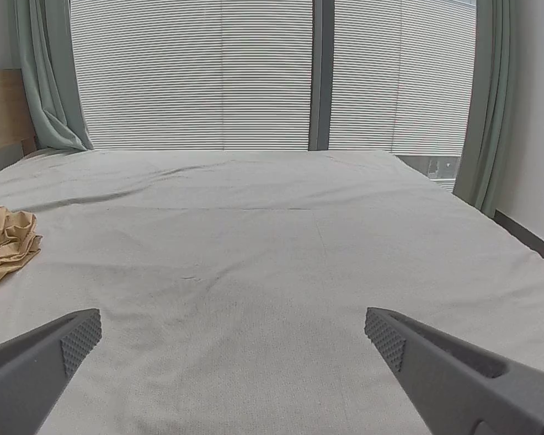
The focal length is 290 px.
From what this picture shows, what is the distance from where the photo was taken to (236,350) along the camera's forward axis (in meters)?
0.40

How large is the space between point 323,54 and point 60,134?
143.6 cm

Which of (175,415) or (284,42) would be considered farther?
(284,42)

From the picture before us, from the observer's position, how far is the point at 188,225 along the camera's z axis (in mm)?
707

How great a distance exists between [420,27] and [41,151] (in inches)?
85.95

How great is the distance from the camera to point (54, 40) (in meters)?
0.99

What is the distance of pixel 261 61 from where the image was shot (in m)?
1.36

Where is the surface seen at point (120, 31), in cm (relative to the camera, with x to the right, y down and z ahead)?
(-78.0, -95.9, 115.2)

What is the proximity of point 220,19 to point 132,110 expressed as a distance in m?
0.69

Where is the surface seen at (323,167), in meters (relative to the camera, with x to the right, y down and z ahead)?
(0.219, -0.206, 1.184)

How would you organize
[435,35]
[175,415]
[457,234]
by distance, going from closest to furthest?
[175,415], [457,234], [435,35]

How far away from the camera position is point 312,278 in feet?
1.81

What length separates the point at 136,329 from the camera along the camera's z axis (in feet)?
1.35

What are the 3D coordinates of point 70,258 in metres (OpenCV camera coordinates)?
(-0.434, 0.104, 0.535)

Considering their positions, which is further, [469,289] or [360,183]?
[360,183]

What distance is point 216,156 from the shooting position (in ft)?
4.22

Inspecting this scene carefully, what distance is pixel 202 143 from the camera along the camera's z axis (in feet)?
4.91

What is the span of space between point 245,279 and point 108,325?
0.828ft

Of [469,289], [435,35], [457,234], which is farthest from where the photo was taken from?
[435,35]

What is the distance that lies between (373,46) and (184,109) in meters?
1.07

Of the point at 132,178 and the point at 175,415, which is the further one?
the point at 132,178

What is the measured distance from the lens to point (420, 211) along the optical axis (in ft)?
2.71

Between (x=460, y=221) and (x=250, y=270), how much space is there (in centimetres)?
63.4
